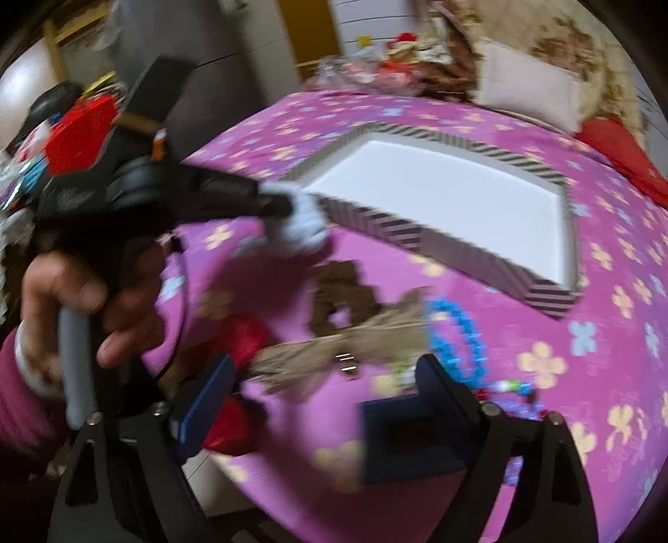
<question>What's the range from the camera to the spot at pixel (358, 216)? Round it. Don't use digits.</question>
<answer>nine inches</answer>
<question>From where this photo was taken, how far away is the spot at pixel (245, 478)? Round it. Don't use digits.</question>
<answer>five inches</answer>
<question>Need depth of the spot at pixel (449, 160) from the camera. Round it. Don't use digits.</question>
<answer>twelve inches</answer>
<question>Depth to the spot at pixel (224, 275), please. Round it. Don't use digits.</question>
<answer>ten inches</answer>
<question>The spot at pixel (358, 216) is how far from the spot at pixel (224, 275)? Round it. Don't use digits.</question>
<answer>six inches</answer>
